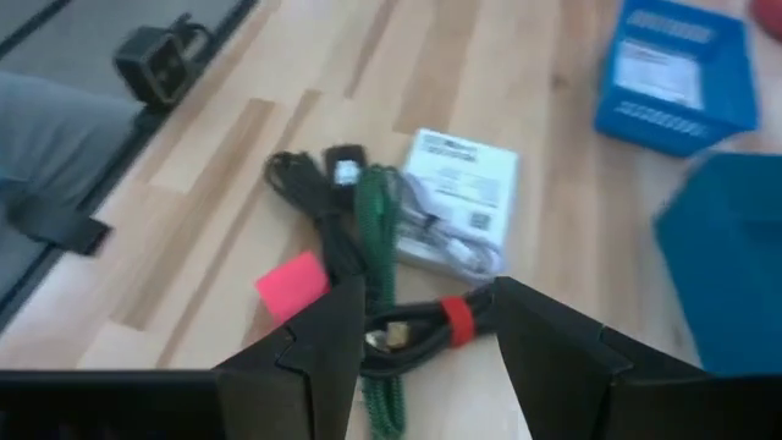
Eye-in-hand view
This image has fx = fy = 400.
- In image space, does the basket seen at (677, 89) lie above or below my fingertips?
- Above
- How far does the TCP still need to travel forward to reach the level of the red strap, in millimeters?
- 105 millimetres
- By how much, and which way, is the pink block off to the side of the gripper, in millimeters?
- Left 69 millimetres
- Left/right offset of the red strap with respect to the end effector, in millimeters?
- Right 26 millimetres
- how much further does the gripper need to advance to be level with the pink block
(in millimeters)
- 112 millimetres
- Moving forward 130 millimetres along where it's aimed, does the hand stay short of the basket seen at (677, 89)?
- Yes
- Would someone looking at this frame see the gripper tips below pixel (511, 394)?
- No
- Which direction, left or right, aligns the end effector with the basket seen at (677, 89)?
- Right
